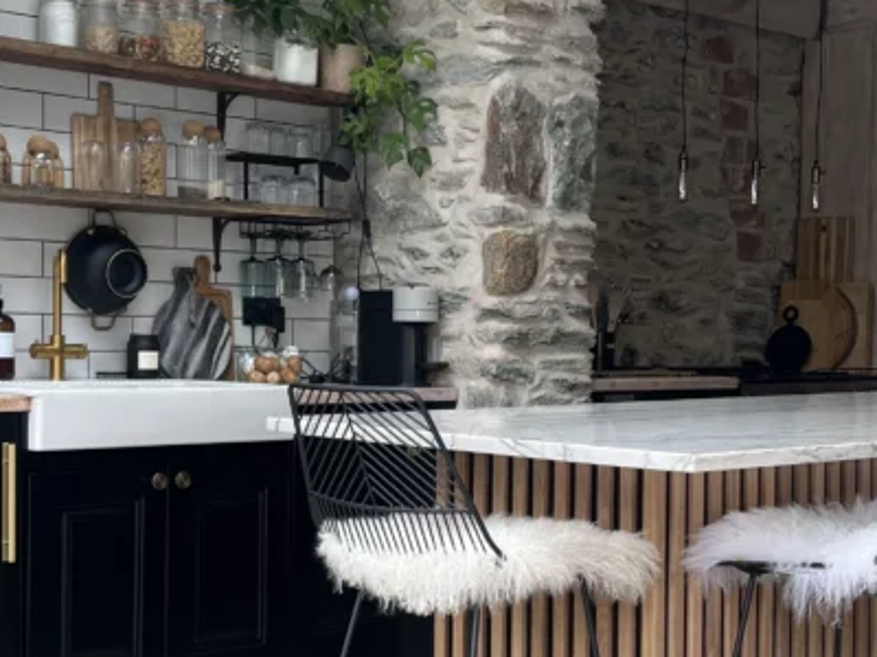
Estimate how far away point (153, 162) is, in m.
5.219
